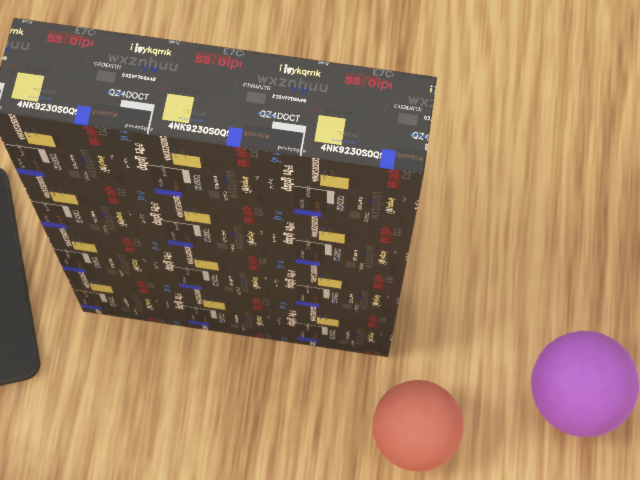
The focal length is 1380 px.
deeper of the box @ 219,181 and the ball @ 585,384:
the ball
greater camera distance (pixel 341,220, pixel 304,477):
pixel 304,477
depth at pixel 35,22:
66 cm
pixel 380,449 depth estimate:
86 cm
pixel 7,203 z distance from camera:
94 cm
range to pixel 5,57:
65 cm
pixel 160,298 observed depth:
86 cm
